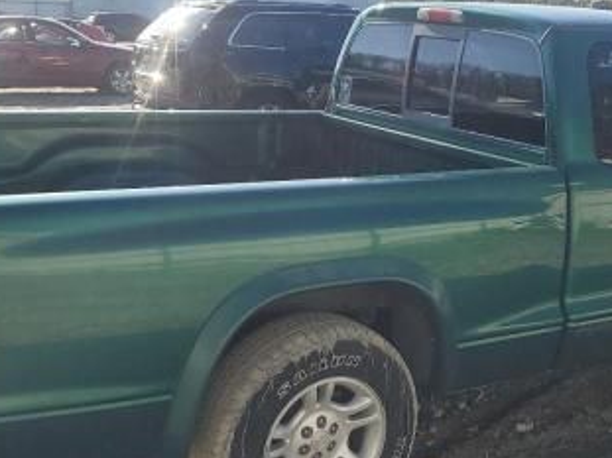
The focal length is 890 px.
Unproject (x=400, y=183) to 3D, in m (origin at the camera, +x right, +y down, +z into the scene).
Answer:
(0.33, -0.16, 3.08)

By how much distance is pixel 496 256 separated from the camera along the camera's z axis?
10.7 ft

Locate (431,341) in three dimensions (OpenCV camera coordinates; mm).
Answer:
(477, 424, 3317)

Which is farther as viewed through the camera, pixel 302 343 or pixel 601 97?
pixel 601 97

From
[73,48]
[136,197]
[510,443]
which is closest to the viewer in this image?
[136,197]

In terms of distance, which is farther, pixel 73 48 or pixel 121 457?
pixel 73 48

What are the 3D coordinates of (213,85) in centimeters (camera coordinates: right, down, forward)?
(-114, -179, 1140)

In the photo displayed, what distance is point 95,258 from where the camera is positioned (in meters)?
2.59

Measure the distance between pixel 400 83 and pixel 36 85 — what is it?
1511 centimetres

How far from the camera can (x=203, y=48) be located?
1142cm

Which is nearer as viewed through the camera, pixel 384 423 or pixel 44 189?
pixel 384 423

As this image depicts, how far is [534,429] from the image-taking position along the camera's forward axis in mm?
4122

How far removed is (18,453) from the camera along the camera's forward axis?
2.65 meters

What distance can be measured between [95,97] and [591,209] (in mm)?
16595

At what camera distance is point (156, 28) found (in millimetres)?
12493

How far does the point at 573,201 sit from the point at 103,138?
2425 millimetres

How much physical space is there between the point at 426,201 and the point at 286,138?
1992mm

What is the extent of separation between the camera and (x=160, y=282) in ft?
8.83

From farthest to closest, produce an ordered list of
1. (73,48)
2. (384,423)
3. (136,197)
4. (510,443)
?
1. (73,48)
2. (510,443)
3. (384,423)
4. (136,197)

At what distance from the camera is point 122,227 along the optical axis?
8.62 ft

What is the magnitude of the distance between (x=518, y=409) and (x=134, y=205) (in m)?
2.46

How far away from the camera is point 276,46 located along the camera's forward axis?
1158 cm

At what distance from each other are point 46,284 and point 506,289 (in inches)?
65.8
